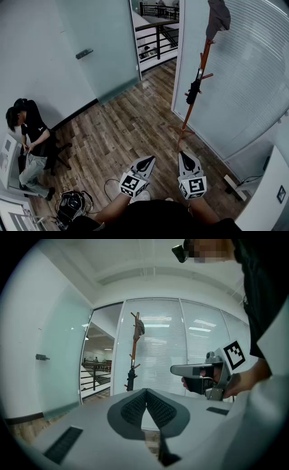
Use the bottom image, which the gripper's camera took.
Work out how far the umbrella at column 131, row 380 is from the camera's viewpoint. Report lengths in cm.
60.5 cm
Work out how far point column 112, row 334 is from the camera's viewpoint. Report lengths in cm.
255.5 cm
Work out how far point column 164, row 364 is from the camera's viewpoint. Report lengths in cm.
87.3 cm
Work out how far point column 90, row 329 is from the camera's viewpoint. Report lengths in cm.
240.5 cm
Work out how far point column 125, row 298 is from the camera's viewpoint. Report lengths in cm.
114.0 cm
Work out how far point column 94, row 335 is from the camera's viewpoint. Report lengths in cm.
286.0 cm
